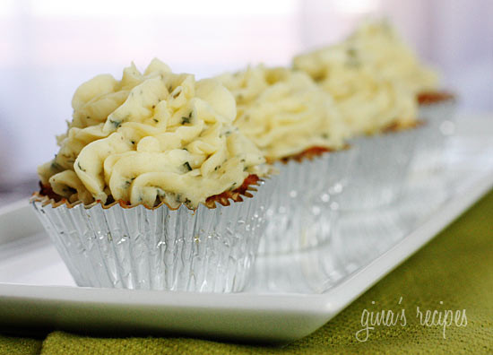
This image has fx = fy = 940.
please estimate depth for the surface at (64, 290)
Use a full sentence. The range from the camera to the surface at (64, 290) is 241 mm.
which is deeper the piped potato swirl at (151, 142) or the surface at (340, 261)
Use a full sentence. As for the piped potato swirl at (151, 142) and the surface at (340, 261), the farther away is the surface at (340, 261).
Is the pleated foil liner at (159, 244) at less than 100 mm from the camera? No
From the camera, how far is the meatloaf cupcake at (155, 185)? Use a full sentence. Relative to the camera, the meatloaf cupcake at (155, 185) sits at a depth of 266 mm.
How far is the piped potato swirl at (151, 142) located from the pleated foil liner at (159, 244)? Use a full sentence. As the crow flies, the piped potato swirl at (151, 142) to the pleated foil liner at (159, 244) is 29 mm.
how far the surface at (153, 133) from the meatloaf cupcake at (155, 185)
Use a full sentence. A straight line from the surface at (153, 133) to the meatloaf cupcake at (155, 185) would be 16 mm long.
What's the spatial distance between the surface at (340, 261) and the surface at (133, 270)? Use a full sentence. A straight line from the surface at (340, 261) to the surface at (133, 270) would be 92 mm long.
